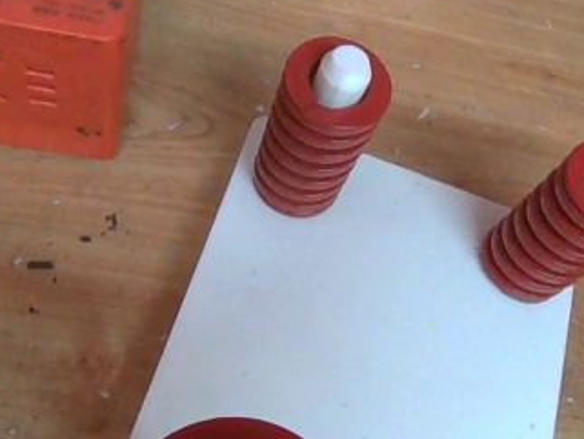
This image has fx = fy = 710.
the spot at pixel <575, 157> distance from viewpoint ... 0.201 m.
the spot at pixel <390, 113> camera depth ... 0.280 m.
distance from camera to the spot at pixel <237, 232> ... 0.225 m.
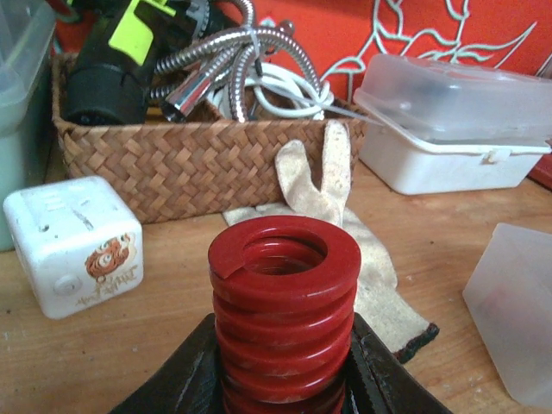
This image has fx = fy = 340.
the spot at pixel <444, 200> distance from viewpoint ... 0.424 m.
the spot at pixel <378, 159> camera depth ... 0.426 m.
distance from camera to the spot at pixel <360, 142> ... 0.331 m.
